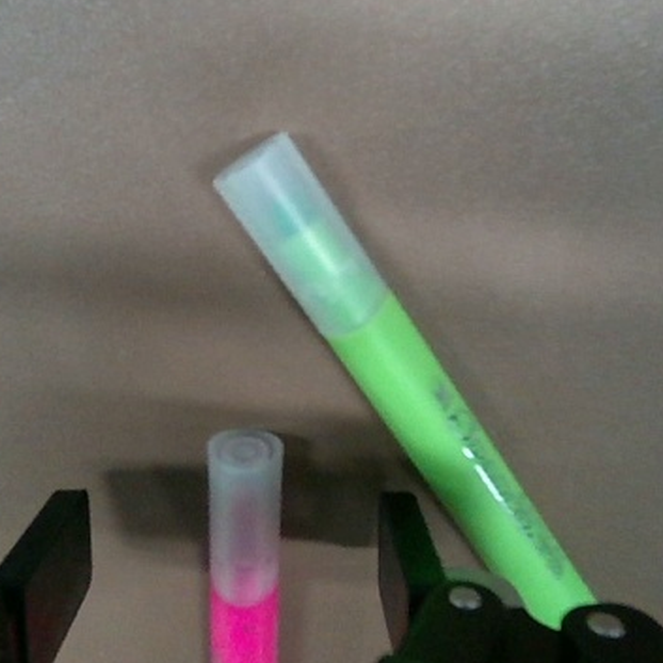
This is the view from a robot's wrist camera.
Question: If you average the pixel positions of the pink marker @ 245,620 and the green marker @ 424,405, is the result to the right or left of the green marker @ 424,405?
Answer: Left

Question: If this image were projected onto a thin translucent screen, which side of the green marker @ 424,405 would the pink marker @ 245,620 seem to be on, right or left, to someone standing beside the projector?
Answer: Left

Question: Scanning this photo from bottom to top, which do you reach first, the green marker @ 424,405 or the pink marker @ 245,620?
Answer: The pink marker

